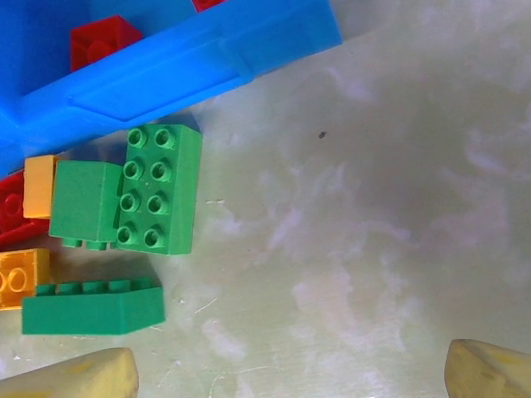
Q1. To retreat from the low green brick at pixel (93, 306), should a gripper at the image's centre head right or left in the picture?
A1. Right

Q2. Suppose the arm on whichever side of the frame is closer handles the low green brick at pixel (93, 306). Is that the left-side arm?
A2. Yes

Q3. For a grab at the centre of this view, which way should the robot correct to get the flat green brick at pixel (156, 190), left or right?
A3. Left

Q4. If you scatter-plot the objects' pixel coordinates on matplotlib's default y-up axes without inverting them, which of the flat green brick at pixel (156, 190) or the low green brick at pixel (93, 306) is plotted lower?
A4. The flat green brick

